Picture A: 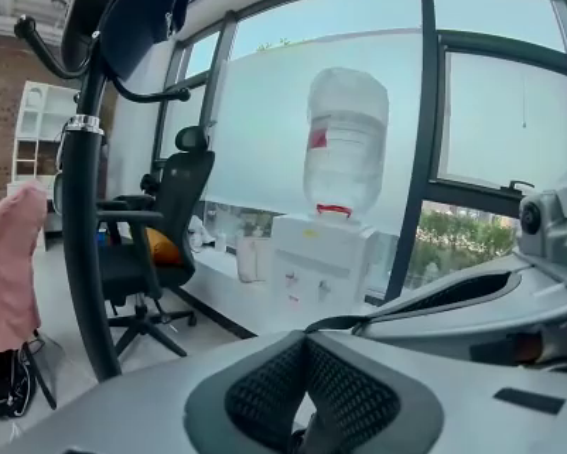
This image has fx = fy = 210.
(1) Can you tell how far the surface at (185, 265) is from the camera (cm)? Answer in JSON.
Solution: {"estimate_cm": 99.6}
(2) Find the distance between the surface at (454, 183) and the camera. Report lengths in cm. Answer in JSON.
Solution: {"estimate_cm": 79.3}
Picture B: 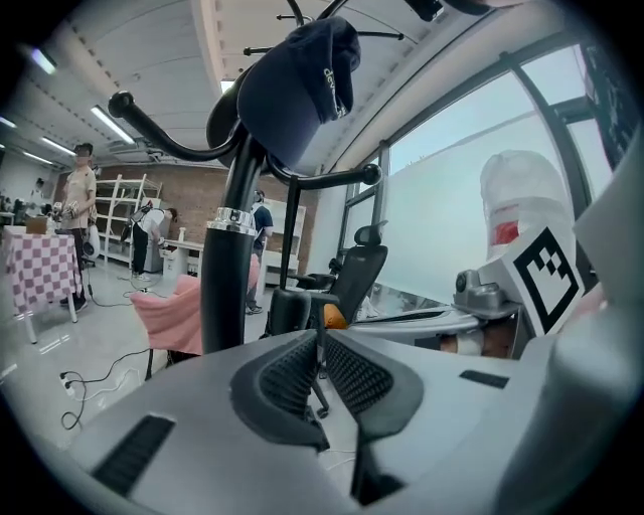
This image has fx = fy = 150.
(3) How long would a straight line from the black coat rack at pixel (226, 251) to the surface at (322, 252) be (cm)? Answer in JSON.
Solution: {"estimate_cm": 251.0}
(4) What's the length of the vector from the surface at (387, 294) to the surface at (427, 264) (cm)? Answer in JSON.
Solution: {"estimate_cm": 55.9}
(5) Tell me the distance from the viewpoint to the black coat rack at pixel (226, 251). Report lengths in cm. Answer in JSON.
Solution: {"estimate_cm": 12.5}
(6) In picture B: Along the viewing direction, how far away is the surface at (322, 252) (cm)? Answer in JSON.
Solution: {"estimate_cm": 263.3}
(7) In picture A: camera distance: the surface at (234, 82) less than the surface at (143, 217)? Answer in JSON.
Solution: {"estimate": false}
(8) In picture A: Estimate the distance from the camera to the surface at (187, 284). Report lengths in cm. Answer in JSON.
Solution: {"estimate_cm": 150.0}
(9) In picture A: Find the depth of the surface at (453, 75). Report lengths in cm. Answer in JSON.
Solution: {"estimate_cm": 74.6}
